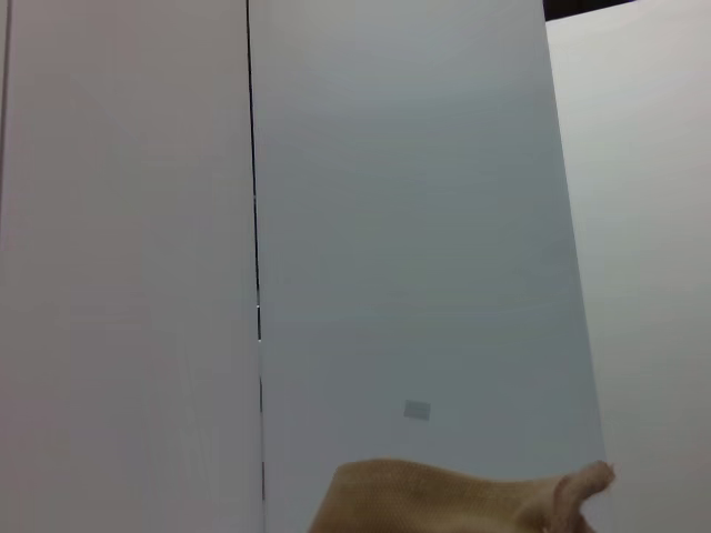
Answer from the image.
Between point (299, 28) and point (220, 465), the one more in the foreground is point (220, 465).
The estimated depth of point (504, 327) from the camera is 79.2 centimeters.
The distance of point (453, 312) from point (676, 263) is about 89.7 centimeters.
Between point (453, 312) and point (571, 48), the object deeper in the scene is point (571, 48).
From the lens, point (676, 263) is about 148.5 centimeters away.
